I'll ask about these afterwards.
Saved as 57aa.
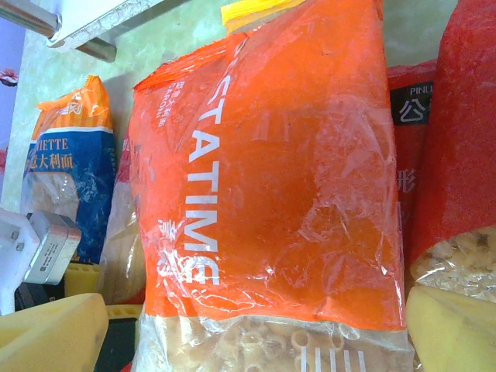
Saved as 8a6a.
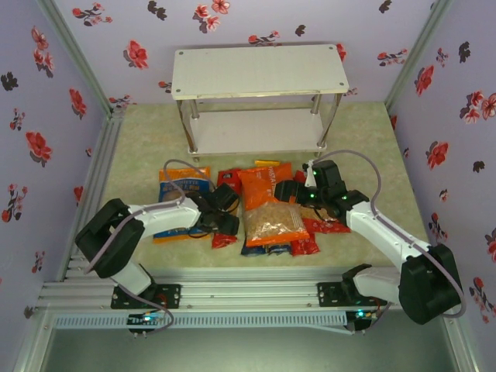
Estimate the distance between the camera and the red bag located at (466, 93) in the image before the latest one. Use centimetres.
Approximately 11.7 centimetres.
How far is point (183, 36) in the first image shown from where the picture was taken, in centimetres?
Point (183, 36) in the first image shown sits about 30.3 centimetres away.
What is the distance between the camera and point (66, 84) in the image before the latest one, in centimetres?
Roughly 44.4 centimetres from the viewpoint.
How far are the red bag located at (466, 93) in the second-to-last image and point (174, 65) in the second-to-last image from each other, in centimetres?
I'd say 16.1 centimetres.
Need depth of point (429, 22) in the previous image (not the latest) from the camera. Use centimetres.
It's 17.8 centimetres away.
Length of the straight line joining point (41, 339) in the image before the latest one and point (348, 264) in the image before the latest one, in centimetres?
~9.7 centimetres
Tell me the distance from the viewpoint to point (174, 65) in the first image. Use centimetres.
Roughly 19.6 centimetres from the viewpoint.
